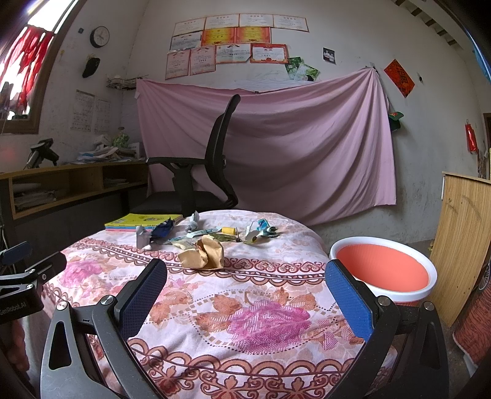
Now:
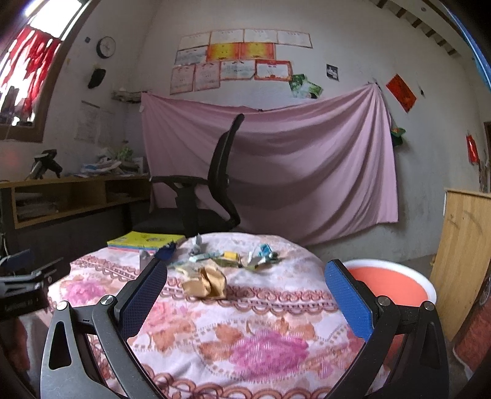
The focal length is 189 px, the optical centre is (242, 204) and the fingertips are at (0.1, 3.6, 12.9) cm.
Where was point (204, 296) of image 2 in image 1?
[201, 268]
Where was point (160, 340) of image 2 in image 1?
[155, 313]
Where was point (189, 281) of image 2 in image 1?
[186, 252]
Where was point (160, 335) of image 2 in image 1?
[156, 308]
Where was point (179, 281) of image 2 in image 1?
[176, 256]
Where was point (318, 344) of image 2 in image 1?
[319, 314]
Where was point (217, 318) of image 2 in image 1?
[215, 289]
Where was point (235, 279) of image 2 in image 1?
[232, 251]
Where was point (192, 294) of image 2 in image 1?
[189, 265]
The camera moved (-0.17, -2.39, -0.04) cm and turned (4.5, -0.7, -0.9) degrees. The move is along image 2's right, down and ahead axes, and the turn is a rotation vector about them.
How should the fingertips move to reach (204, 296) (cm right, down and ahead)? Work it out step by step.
Match in image 1: (201, 268)
Lens distortion: too large to triangulate
Depth ≈ 25.0 cm
Right of the camera ≈ -5.6 cm
Down from the camera ≈ 13.5 cm
From the fingertips = (right, down, depth) − fingertips = (-5.6, 13.5, 25.0) − (0.1, 3.6, 12.9) = (-5.7, 9.9, 12.1) cm
Between the fingers? no
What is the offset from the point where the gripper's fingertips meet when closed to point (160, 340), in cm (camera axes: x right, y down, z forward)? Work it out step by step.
Match in image 1: (155, 313)
Lens distortion: too large to triangulate
Depth ≈ 15.1 cm
Right of the camera ≈ -9.0 cm
Down from the camera ≈ 14.8 cm
From the fingertips = (right, down, depth) − fingertips = (-9.0, 14.8, 15.1) − (0.1, 3.6, 12.9) = (-9.1, 11.2, 2.2) cm
Between the fingers? no
